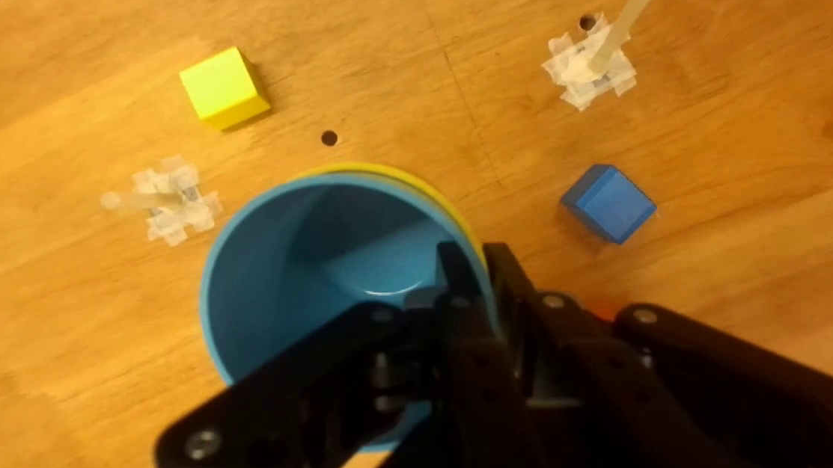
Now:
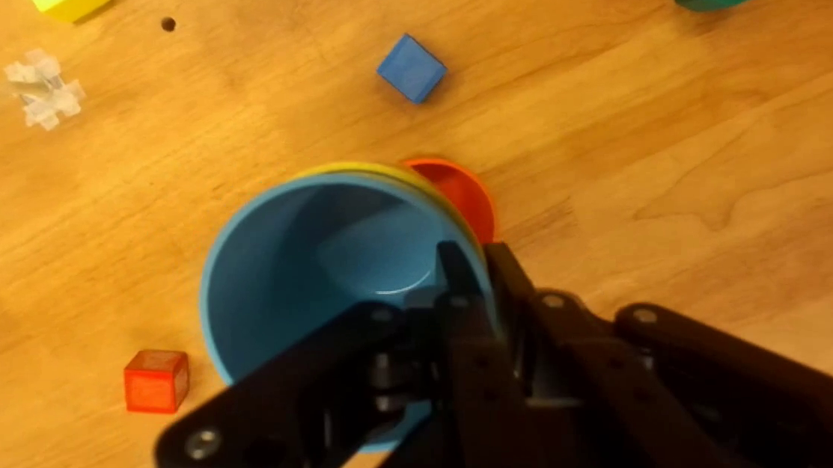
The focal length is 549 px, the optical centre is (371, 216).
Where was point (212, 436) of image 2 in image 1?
on the gripper
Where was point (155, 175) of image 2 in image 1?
hidden
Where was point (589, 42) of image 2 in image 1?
[796, 184]
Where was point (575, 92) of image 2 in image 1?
[780, 236]
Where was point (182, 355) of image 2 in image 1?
out of view
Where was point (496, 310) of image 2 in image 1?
on the gripper
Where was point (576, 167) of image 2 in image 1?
[777, 320]
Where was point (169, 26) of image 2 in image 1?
[330, 140]
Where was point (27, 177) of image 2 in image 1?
[136, 298]
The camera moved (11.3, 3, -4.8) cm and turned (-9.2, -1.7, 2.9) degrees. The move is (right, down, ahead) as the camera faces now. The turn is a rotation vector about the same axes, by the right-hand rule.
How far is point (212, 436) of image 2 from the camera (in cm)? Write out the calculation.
In image 1: it moves with the camera, so can't triangulate
Estimated depth ≈ 8.6 cm
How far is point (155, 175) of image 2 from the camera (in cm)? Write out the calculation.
In image 1: hidden, so can't triangulate
Estimated depth ≈ 38.5 cm
